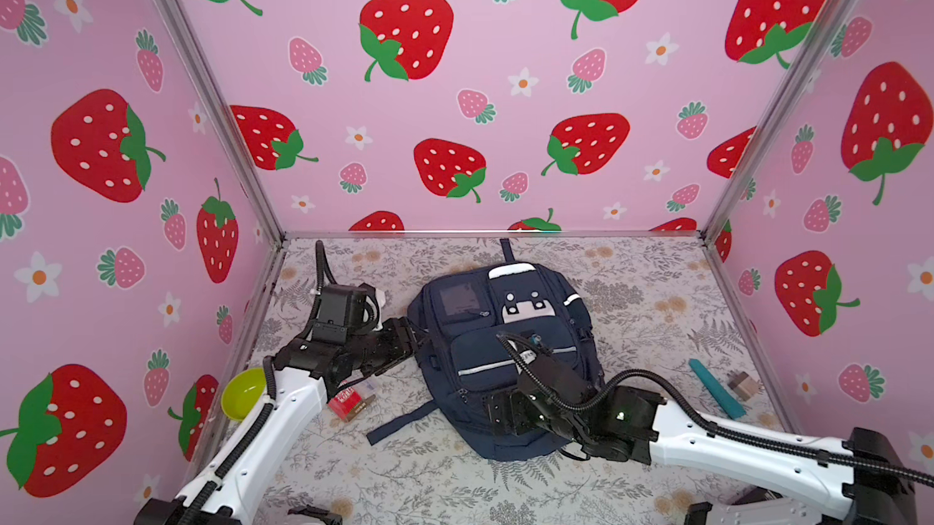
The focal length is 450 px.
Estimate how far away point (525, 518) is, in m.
0.798
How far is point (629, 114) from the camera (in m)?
1.023
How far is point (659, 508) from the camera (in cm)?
81.0
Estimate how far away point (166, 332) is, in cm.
83.3
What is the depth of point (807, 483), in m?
0.433
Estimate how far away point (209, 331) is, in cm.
99.6
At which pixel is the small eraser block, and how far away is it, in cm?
(746, 387), 93.4 cm
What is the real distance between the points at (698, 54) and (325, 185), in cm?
89.3
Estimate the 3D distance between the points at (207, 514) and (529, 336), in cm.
43.6
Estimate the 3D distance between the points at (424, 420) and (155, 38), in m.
0.853
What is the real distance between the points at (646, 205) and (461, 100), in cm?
56.8
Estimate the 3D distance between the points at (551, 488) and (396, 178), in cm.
78.5
